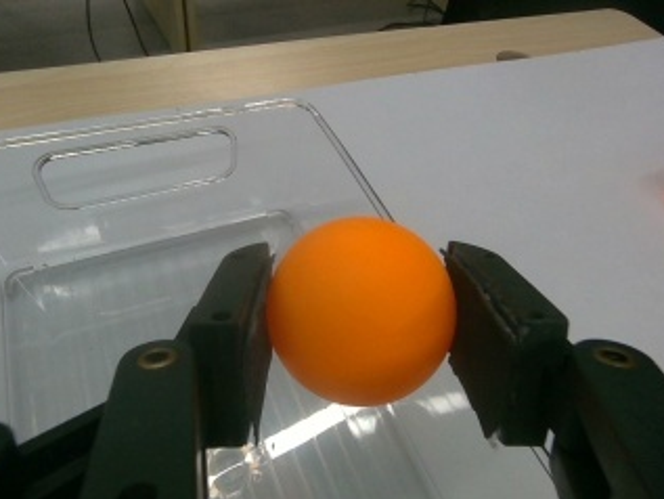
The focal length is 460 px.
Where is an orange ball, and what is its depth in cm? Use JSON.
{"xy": [361, 302], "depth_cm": 7.7}
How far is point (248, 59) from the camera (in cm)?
40.0
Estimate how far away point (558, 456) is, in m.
0.07
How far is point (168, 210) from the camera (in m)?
0.26
